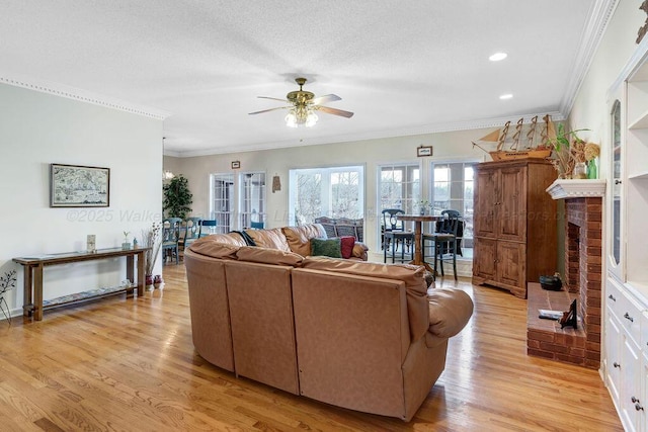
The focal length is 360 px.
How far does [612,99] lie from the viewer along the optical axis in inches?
91.3

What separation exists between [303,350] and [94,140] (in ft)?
13.6

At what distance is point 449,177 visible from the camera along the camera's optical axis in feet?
20.8

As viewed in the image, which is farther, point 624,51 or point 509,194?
point 509,194

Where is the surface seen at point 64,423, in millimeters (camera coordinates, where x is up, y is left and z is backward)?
(-1185, 1483, -2045)

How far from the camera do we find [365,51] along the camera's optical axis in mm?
3250

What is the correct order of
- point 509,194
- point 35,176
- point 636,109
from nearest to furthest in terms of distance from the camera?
point 636,109 < point 35,176 < point 509,194

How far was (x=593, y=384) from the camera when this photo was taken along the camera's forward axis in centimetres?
251

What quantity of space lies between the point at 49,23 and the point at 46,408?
2.80 m

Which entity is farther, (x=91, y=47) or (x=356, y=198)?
(x=356, y=198)

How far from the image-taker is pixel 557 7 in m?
2.54

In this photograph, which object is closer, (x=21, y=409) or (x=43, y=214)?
(x=21, y=409)

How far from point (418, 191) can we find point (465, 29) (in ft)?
12.8

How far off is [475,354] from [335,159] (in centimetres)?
505

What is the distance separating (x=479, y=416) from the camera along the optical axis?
2.12 meters

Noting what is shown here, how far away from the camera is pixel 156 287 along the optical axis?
531 centimetres

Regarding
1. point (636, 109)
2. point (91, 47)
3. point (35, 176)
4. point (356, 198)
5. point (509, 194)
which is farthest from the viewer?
point (356, 198)

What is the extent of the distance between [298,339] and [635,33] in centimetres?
258

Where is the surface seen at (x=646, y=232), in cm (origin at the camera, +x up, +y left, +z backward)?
(-9, -178, -198)

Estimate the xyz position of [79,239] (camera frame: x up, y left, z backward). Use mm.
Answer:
(-296, 3105, -4547)

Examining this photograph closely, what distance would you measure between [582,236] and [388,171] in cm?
416

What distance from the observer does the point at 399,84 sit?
415cm

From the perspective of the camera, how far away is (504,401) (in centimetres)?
229
